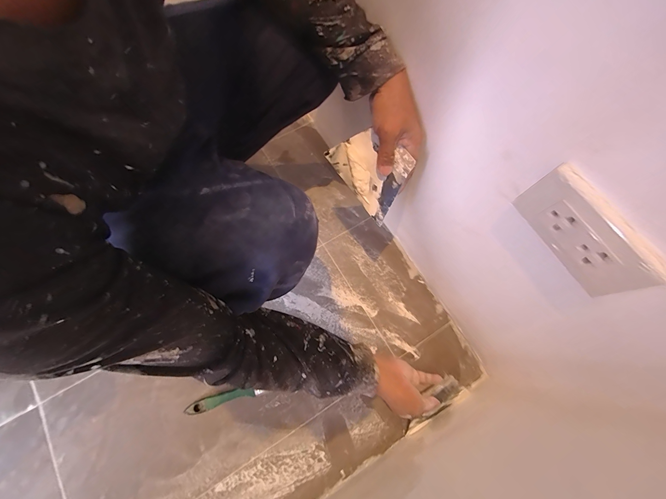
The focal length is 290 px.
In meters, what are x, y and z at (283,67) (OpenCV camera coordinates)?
(-0.069, -0.253, 0.400)

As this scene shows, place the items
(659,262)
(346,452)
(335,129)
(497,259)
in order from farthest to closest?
(335,129) > (346,452) > (497,259) > (659,262)

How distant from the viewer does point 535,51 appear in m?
0.254

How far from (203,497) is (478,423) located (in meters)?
0.474

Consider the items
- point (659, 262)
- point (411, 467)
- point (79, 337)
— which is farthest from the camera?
point (411, 467)

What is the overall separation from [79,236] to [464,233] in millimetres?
427

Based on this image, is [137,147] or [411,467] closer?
[137,147]

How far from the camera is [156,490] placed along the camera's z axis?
1.630 feet

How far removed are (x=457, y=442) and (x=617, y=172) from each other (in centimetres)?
42.6

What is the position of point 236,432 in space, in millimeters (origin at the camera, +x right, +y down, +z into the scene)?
(-177, 333, 524)

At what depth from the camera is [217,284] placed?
0.954 feet

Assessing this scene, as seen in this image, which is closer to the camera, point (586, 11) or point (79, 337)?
point (79, 337)

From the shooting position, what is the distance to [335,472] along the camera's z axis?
50.8 cm

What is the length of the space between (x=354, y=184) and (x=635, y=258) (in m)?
0.309

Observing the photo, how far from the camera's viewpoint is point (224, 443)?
0.520m

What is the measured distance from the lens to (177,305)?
23.7 cm

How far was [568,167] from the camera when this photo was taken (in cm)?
24.5

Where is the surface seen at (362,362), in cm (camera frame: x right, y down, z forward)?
(4.4, 16.7, 42.7)

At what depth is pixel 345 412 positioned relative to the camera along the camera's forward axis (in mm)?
539

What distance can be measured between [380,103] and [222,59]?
0.229 metres

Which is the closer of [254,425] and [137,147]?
[137,147]

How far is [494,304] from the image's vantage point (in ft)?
1.447

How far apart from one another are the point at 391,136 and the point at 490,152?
0.117 meters
